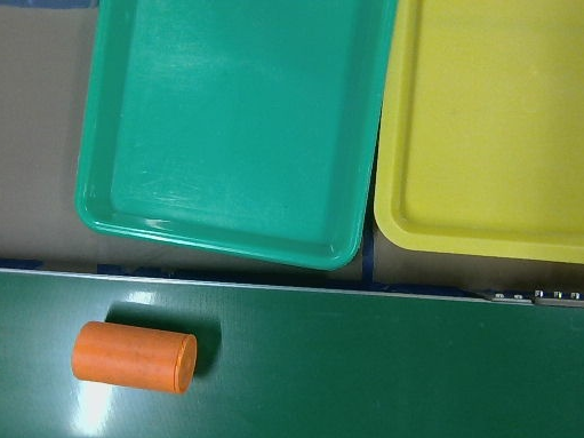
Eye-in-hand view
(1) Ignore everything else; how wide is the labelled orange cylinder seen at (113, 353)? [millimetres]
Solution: Around 44 mm across.
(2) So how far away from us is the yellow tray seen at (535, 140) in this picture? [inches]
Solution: 18 in.
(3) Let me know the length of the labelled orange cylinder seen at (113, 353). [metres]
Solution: It's about 0.09 m long.
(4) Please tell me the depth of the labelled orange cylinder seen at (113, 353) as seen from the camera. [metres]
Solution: It's 0.40 m away.
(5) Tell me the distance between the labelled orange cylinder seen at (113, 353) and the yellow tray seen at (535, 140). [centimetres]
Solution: Roughly 39 cm.
